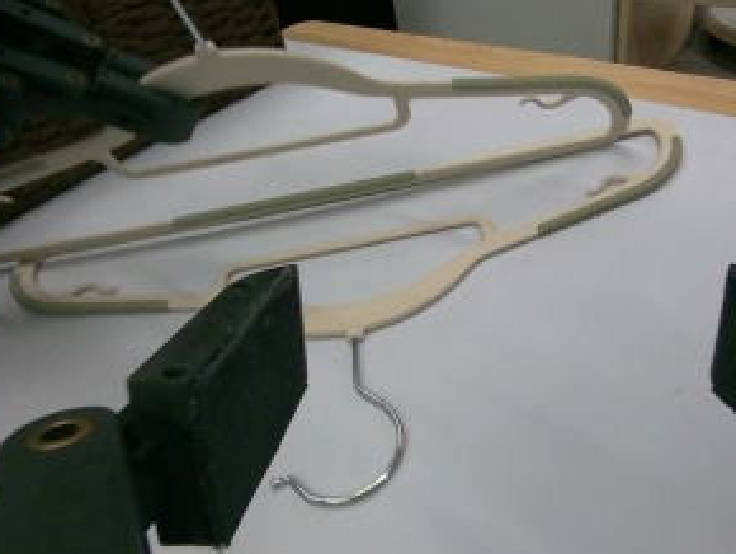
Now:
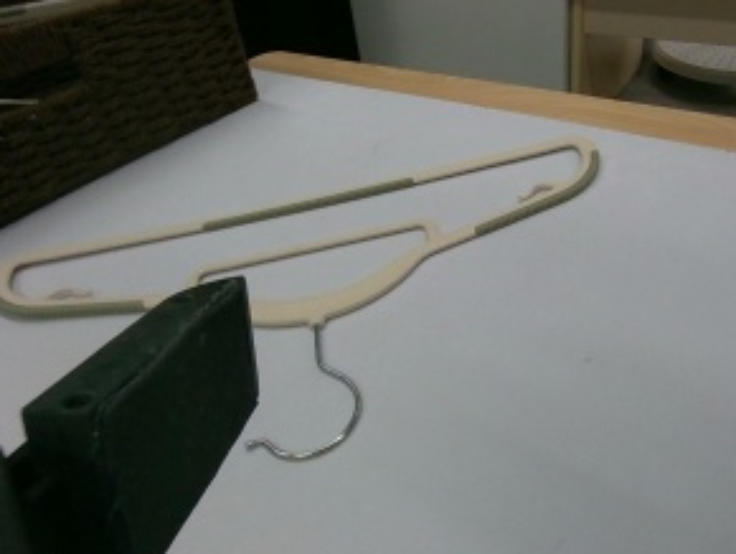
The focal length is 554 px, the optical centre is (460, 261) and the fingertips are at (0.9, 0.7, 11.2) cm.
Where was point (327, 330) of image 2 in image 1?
[366, 344]
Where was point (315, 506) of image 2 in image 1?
out of view
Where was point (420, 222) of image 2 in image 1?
[473, 217]
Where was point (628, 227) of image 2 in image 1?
[719, 228]
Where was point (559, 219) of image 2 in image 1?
[635, 216]
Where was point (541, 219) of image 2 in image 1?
[615, 216]
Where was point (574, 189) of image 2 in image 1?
[654, 181]
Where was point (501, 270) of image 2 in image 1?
[570, 278]
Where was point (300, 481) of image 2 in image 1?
[337, 531]
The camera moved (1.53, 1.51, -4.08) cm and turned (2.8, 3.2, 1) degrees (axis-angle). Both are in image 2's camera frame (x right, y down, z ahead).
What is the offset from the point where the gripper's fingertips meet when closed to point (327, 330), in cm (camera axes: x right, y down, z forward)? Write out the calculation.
Same point in image 1: (366, 344)
Lens distortion: small
With the camera's turn undone = (366, 344) rotated by (-2.8, -3.2, -1) degrees = (335, 375)
Shift in y = 375 - 330 = 45 px
Pixels from centre = 375 - 261 = 114 px
Depth = (focal length * move down - pixels from centre * move ahead) / shift = (554 * 1.51 - 114 * (-4.08)) / 45 = (836.54 - (-465.12)) / 45 = 1301.66 / 45 = 28.9 cm
Right of the camera = (x - centre x) * depth / focal length = (327 - 460) * 28.9 / 554 = -6.9 cm
Down from the camera = (y - centre y) * depth / focal length = (330 - 261) * 28.9 / 554 = 3.6 cm
From the fingertips = (right, down, depth) - fingertips = (-6.9, 3.6, 28.9) - (0.9, 0.7, 11.2) = (-7.8, 2.9, 17.7) cm
If I closed now, would that point be between the fingertips? no
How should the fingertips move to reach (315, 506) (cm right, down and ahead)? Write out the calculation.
Same point in image 1: out of view, so can't triangulate
Estimated depth ≈ 21.7 cm
Right of the camera = (x - centre x) * depth / focal length = (315 - 460) * 21.7 / 554 = -5.7 cm
Down from the camera = (y - centre y) * depth / focal length = (506 - 261) * 21.7 / 554 = 9.6 cm
From the fingertips = (right, down, depth) - fingertips = (-5.7, 9.6, 21.7) - (0.9, 0.7, 11.2) = (-6.6, 8.9, 10.5) cm
If I closed now, would that point be between the fingertips? no
